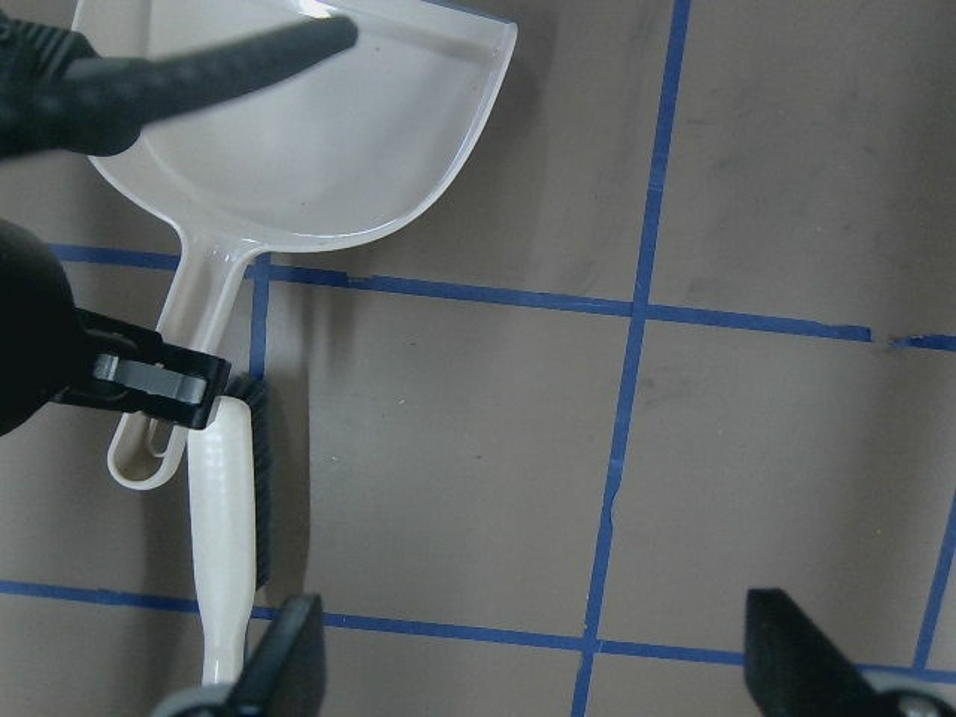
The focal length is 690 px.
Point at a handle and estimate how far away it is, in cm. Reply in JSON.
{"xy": [220, 448], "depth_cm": 40.7}
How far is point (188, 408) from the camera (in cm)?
27.8
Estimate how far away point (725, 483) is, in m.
0.468
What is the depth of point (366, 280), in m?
0.445
